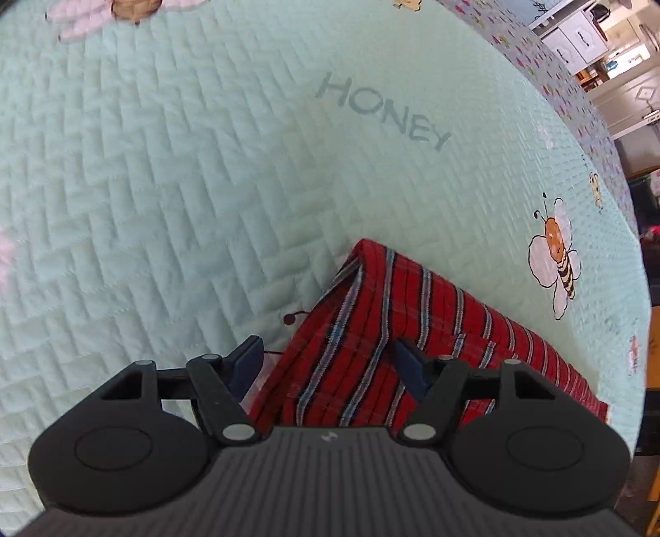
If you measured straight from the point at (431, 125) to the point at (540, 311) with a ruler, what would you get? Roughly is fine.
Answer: about 22cm
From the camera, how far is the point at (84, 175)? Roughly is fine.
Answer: about 12cm
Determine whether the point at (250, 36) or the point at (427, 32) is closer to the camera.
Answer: the point at (250, 36)
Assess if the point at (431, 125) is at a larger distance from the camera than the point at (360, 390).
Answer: yes
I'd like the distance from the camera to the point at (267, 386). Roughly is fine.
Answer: about 14cm
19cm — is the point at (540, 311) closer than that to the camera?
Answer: no
